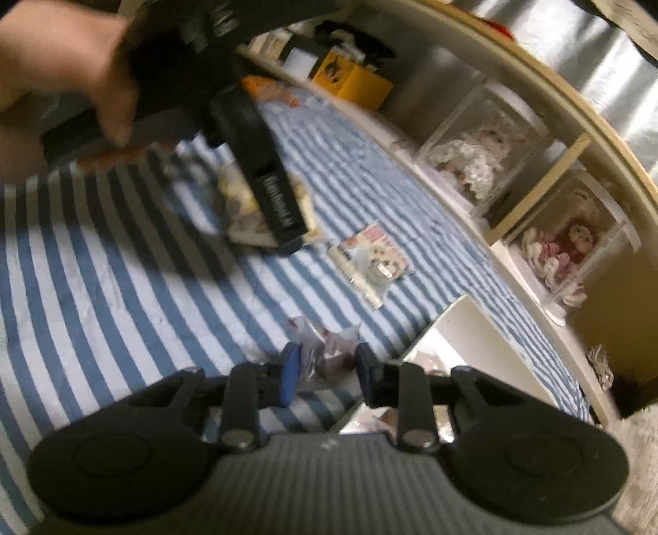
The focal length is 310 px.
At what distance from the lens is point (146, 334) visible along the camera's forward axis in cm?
15.4

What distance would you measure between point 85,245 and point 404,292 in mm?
268

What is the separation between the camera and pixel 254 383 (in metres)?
0.08

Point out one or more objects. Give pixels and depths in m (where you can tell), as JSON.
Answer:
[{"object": "clear crinkly wrapped snack", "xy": [324, 345]}, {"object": "white box", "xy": [456, 325], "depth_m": 0.267}]

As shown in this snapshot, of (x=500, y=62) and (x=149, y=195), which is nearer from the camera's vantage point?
(x=149, y=195)

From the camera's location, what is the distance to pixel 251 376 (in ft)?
0.28

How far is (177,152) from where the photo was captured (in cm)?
24.2

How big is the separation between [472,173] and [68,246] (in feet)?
1.72

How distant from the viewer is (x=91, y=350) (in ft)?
0.42

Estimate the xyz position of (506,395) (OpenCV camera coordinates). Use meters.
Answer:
(0.049, 0.032, 0.070)

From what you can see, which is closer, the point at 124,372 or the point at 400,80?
the point at 124,372

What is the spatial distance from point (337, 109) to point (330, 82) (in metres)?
0.14

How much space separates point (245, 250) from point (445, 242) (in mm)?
263

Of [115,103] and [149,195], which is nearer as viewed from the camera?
[115,103]

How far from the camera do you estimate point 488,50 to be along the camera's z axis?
0.32 m

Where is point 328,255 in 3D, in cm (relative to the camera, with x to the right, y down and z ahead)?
(0.0, -2.1, 26.5)

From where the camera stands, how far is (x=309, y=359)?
134 mm

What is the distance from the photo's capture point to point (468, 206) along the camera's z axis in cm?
47.4
